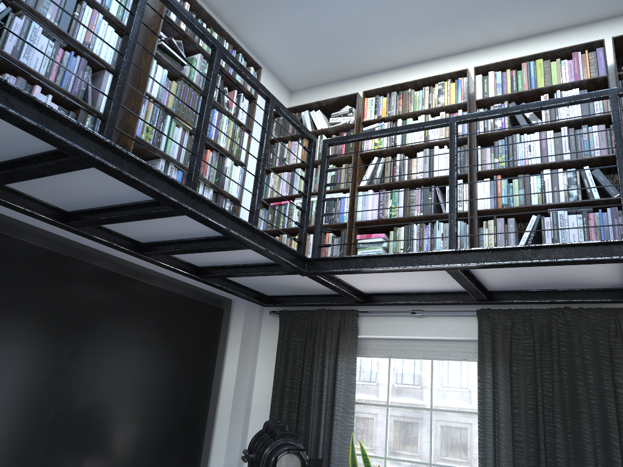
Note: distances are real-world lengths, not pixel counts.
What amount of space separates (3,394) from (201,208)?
1.37 m

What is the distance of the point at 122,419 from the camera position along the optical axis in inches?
129

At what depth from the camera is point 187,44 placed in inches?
142

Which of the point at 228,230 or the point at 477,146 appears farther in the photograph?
the point at 477,146

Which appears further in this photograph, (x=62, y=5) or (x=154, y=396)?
(x=154, y=396)

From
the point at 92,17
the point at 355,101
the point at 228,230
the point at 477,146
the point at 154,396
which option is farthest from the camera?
the point at 355,101

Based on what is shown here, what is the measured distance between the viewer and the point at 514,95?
3.79 m

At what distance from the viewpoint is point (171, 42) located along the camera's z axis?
131 inches

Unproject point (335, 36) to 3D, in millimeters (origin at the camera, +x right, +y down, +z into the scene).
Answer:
(197, -1434, 4414)

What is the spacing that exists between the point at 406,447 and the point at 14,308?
262 cm

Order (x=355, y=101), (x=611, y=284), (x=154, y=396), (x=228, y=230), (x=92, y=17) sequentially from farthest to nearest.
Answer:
(x=355, y=101)
(x=154, y=396)
(x=611, y=284)
(x=92, y=17)
(x=228, y=230)

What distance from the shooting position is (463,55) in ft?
14.5

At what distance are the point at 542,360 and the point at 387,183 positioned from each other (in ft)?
5.16

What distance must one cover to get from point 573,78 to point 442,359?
6.92 feet

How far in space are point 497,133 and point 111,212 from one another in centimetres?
258

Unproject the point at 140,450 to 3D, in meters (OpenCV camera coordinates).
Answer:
(-1.07, 1.50, 3.38)

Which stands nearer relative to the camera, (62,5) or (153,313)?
(62,5)

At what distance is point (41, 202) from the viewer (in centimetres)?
273

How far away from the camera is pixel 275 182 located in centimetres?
459

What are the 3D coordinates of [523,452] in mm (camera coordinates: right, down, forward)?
(1228, 1396, 3123)

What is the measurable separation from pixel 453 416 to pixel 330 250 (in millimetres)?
1425

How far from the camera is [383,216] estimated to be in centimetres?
396

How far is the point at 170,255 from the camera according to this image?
3243mm
